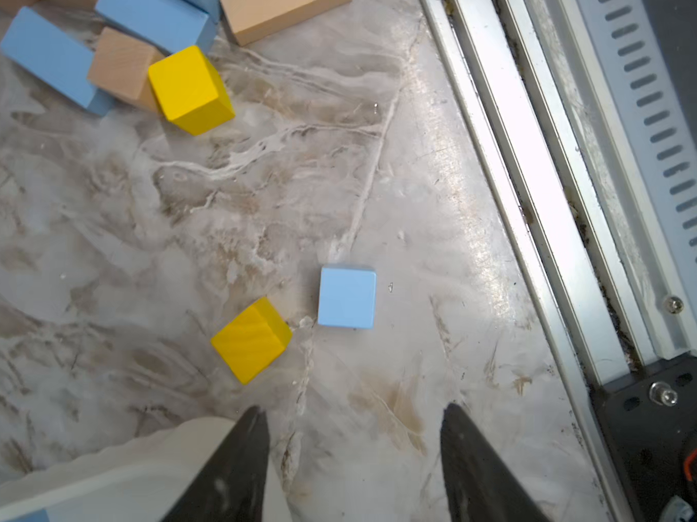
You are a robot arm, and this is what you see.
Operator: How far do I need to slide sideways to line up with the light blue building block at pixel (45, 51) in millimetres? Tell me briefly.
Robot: Something like 179 mm left.
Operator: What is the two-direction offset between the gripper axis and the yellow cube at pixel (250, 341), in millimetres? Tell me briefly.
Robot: Go 56 mm left and 47 mm down.
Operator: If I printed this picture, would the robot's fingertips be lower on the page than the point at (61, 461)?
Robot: No.
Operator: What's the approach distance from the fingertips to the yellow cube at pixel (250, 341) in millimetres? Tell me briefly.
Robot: 75 mm forward.
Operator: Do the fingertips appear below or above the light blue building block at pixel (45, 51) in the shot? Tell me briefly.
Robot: The fingertips appear below the light blue building block at pixel (45, 51) in the shot.
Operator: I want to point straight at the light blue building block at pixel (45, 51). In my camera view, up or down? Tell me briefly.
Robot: Looks like up.
